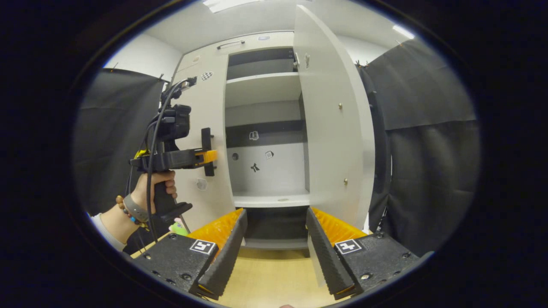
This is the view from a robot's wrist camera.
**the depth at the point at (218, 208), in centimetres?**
Somewhere near 16.9 centimetres.

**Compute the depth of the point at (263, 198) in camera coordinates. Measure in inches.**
Roughly 8.3 inches from the viewpoint.

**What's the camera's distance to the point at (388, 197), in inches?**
Around 12.9 inches.

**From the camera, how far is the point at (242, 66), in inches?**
It's 7.7 inches away.

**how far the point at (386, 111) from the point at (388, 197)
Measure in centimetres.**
Estimated: 31.8 centimetres.

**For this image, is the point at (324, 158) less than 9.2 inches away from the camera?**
Yes.

